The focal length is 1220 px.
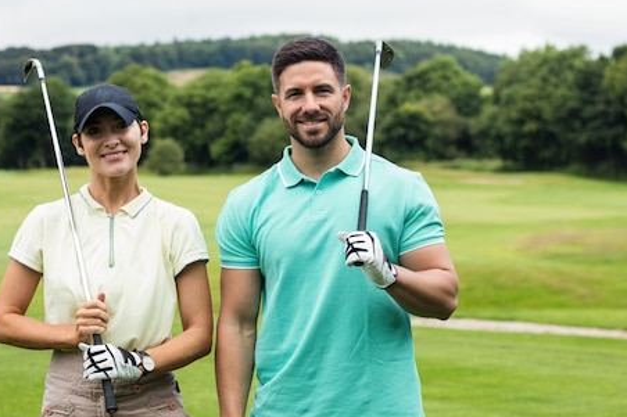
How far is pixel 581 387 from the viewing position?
1117 centimetres

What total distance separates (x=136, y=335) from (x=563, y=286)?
69.1 ft

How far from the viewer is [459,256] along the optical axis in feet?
92.6

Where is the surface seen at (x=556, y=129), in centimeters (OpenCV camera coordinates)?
(1535, -499, 7653)

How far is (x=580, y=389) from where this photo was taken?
1101 cm

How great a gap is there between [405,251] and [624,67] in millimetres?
68750

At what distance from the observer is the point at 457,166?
78.4 metres

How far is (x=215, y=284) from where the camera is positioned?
2355 centimetres

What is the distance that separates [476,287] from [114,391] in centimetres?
2038

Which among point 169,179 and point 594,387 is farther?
point 169,179

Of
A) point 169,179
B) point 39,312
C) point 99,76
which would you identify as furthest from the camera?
point 99,76

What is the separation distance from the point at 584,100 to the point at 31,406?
70.3 metres

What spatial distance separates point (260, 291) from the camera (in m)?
3.68

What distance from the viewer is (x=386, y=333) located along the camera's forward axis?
11.4 ft

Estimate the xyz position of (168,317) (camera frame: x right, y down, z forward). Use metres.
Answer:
(-0.44, 0.33, 3.67)

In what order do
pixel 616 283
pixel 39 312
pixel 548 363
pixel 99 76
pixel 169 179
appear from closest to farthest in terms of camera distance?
pixel 548 363 → pixel 39 312 → pixel 616 283 → pixel 169 179 → pixel 99 76

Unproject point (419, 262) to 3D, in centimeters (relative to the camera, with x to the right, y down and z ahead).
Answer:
(30, 15, 345)

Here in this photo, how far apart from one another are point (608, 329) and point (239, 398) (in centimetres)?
1581

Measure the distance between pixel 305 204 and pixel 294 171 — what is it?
0.12 m

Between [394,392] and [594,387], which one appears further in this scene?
[594,387]

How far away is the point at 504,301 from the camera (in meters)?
22.9

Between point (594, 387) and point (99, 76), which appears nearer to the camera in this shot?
point (594, 387)

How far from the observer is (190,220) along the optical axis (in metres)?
3.75
